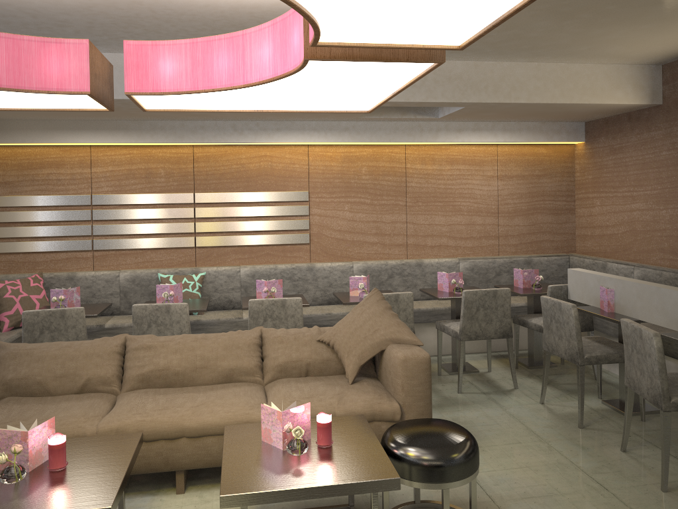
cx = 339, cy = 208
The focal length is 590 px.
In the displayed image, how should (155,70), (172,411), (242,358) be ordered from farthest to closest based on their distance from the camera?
(242,358), (172,411), (155,70)

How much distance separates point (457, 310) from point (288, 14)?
3376mm

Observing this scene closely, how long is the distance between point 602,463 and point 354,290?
7.24ft

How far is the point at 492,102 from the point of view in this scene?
4566 millimetres

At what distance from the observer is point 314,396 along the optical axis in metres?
3.10

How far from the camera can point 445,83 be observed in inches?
177

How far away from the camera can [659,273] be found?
15.3 ft

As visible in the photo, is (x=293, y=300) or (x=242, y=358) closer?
(x=242, y=358)

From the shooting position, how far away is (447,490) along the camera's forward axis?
233 centimetres

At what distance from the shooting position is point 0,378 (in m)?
3.17

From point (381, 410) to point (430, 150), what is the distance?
331cm

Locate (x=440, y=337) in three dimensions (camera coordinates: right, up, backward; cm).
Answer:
(82, -104, -474)

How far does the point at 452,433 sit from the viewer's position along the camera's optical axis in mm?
2491

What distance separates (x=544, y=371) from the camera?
4043 mm

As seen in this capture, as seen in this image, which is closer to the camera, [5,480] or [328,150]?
[5,480]

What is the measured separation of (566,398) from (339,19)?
3.61 metres

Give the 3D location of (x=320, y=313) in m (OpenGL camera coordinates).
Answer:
(-0.16, -0.91, -5.10)

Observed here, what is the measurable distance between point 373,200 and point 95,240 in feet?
8.56

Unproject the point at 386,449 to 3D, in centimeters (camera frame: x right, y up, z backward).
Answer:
(20, -101, -246)

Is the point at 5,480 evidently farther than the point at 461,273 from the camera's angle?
No

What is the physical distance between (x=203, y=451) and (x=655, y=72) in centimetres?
443

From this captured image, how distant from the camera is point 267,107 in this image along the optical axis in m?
2.88

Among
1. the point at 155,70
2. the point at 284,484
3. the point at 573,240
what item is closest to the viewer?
the point at 284,484
